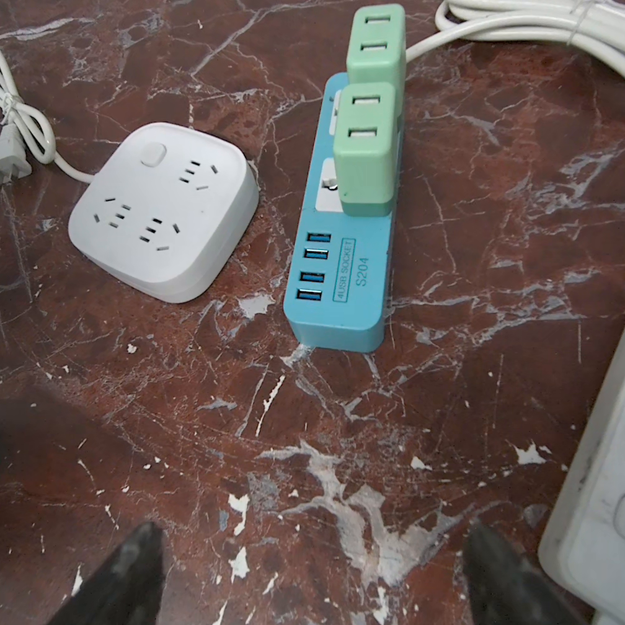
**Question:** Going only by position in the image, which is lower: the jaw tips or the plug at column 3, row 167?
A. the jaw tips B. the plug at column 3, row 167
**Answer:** A

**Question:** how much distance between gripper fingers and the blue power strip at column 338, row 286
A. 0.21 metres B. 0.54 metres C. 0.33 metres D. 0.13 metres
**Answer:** D

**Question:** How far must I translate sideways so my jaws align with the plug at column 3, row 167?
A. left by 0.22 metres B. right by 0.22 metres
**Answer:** A

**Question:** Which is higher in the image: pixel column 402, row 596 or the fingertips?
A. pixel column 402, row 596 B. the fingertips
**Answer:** B

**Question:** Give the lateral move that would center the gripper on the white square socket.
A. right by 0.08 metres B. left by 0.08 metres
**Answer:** B

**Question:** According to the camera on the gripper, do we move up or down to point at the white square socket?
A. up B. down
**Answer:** A

